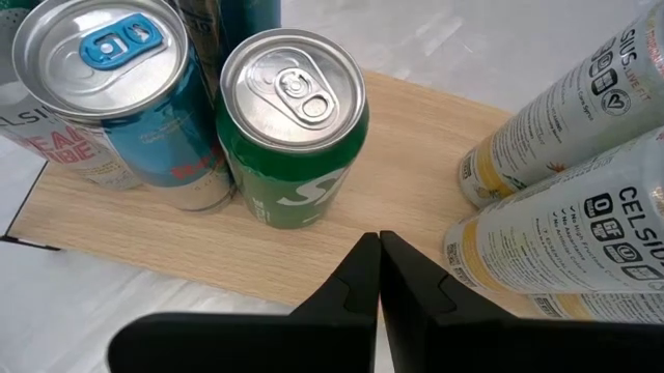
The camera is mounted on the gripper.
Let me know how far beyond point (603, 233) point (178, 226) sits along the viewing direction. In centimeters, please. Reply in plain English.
Relative to point (603, 233), point (178, 226) is further back by 10.4 centimeters.

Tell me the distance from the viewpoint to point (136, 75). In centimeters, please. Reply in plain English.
The range from the camera to point (136, 75) is 10.7 centimeters.

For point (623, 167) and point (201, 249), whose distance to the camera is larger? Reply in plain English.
Of point (623, 167) and point (201, 249), the more remote from the camera is point (201, 249).

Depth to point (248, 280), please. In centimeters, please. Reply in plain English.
Point (248, 280) lies at roughly 21.8 centimeters from the camera.

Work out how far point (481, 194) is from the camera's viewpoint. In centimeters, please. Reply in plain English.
The distance between the lens and point (481, 194) is 23.9 centimeters.

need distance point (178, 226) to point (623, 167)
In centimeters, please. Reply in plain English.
From point (178, 226) to point (623, 167) it is 23.0 centimeters.

